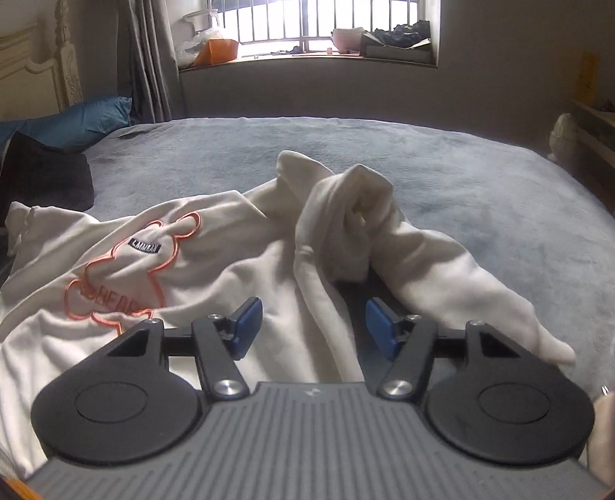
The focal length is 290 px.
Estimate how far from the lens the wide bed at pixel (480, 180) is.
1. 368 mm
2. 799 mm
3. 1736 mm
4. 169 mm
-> 1.
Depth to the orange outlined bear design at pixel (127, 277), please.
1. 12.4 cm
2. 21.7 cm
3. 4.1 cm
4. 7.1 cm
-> 2.
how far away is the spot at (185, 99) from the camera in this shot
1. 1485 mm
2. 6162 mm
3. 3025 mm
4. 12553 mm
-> 1.
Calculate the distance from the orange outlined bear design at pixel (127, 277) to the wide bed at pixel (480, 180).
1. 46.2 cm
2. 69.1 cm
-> 1.
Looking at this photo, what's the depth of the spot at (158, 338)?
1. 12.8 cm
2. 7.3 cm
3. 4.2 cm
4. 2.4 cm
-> 2.
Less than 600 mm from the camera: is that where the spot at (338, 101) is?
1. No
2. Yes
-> 1.
